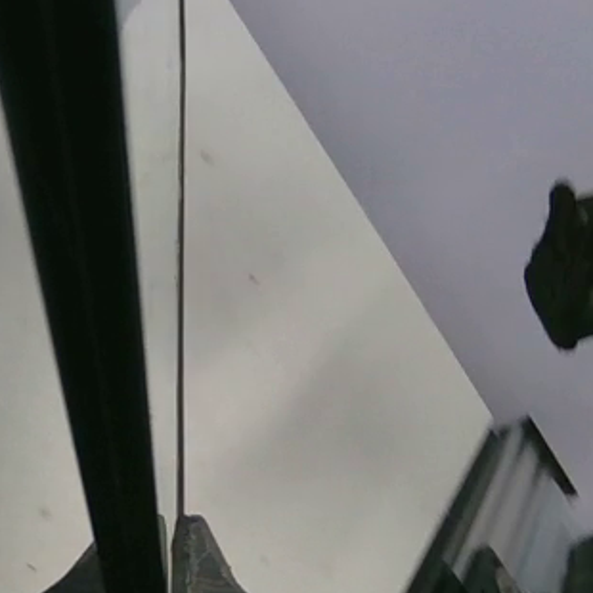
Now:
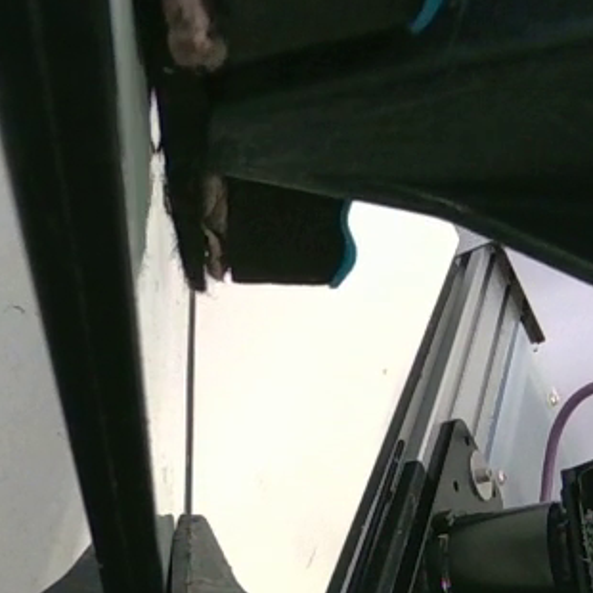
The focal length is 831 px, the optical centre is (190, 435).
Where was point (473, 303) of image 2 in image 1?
[507, 465]
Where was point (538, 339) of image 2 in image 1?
[571, 492]
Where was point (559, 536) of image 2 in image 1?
out of view
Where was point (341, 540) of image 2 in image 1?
out of view
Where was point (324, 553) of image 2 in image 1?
out of view
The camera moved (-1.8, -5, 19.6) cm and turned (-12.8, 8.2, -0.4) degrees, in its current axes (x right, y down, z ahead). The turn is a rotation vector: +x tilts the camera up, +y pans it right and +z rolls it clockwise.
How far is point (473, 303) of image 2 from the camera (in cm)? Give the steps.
In image 1: (507, 465)
Lens distortion: small
Corrected for the turn = (507, 465) rotated by (12.8, -8.2, 0.4) degrees = (381, 282)
Parallax in x = 381 − 473 = -92 px
Pixels from centre = 381 − 190 = 191 px
Depth = (focal length × move right − pixels from centre × move ahead) / parallax = (831 × (-1.8) − 191 × 19.6) / (-92) = (-1495.8 − 3743.6) / (-92) = -5239.4 / (-92) = 56.9 cm
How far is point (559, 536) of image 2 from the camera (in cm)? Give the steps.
In image 1: out of view, so can't triangulate
Depth by eye ≈ 36.7 cm
